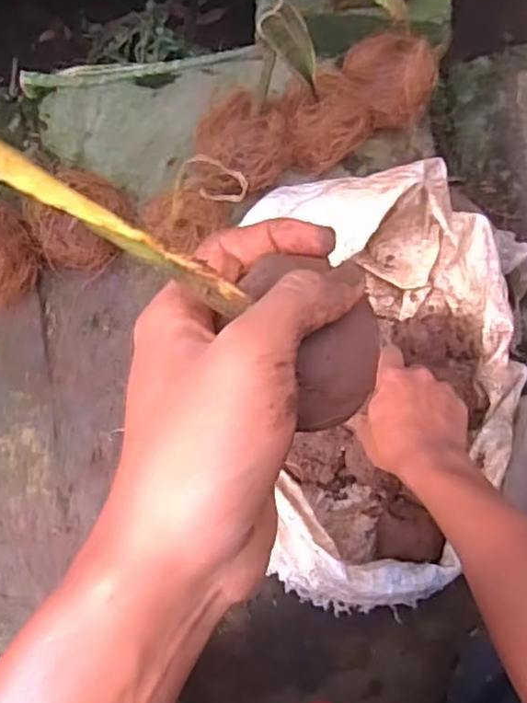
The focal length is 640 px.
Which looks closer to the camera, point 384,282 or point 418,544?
point 418,544

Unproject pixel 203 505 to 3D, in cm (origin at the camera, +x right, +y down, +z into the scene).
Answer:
(-1.8, 4.6, 18.6)

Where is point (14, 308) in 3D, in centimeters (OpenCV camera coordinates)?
(-26.6, -4.5, 67.5)

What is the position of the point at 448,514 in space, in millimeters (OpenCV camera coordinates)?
(133, 119, 464)

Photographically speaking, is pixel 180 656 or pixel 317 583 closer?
pixel 180 656

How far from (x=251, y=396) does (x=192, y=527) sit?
43mm

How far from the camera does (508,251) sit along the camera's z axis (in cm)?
70.9

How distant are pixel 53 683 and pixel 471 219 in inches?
24.81

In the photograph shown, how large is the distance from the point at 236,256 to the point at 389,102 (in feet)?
1.703

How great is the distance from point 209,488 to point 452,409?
0.404 metres

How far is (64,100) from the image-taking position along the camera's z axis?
737 mm

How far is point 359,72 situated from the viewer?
702mm

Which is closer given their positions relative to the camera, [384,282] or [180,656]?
[180,656]

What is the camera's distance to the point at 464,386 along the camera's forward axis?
2.360 feet

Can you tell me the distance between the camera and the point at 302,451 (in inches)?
25.78

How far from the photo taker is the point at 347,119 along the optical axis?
68.2cm

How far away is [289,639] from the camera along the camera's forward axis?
0.692 meters

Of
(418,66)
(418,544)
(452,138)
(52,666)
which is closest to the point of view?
(52,666)

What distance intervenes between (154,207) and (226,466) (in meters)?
0.513

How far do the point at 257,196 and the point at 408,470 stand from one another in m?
0.343

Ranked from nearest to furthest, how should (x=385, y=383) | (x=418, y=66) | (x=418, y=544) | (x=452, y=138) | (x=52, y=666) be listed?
(x=52, y=666) → (x=385, y=383) → (x=418, y=544) → (x=418, y=66) → (x=452, y=138)

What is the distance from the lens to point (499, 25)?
1.006 m

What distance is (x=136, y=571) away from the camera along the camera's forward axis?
182 millimetres
